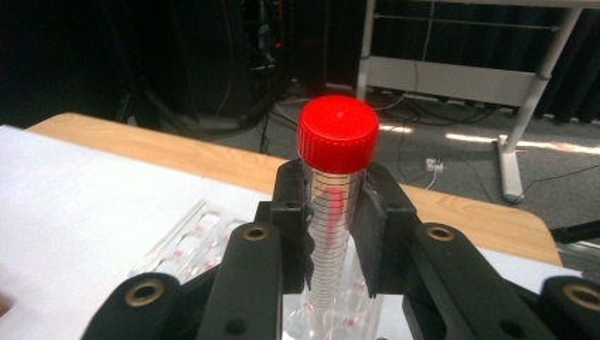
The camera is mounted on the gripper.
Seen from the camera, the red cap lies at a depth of 7 cm.
